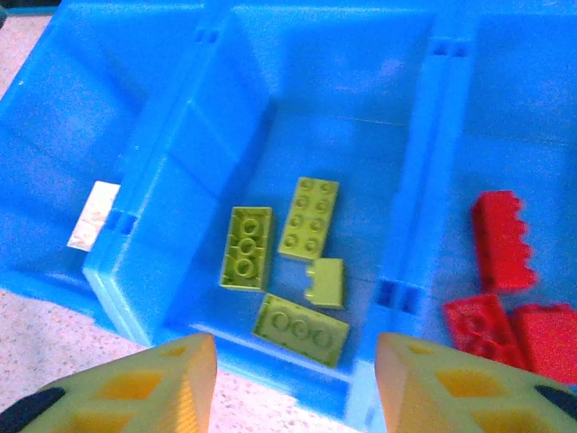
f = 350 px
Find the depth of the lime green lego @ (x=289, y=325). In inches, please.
10.0 in
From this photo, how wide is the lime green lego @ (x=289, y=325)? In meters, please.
0.031 m
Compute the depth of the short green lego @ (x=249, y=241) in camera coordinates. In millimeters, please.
273 mm
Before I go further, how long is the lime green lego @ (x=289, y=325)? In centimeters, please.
6.4 cm
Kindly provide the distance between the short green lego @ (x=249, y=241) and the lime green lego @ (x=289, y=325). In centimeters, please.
7.0 cm
